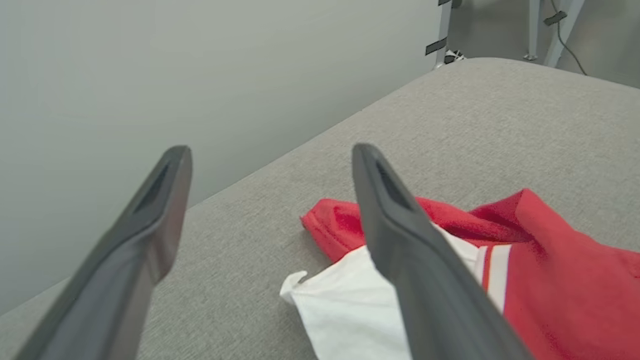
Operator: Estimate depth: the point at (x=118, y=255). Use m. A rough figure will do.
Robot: 0.07 m.
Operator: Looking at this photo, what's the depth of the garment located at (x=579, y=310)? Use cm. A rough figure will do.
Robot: 23 cm.
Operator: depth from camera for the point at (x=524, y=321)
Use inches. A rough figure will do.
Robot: 9 in.
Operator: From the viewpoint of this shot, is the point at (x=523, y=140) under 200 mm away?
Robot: No.
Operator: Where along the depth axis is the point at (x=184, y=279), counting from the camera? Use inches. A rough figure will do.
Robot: 11 in.
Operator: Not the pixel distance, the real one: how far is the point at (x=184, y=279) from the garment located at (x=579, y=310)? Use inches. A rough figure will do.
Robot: 9 in.
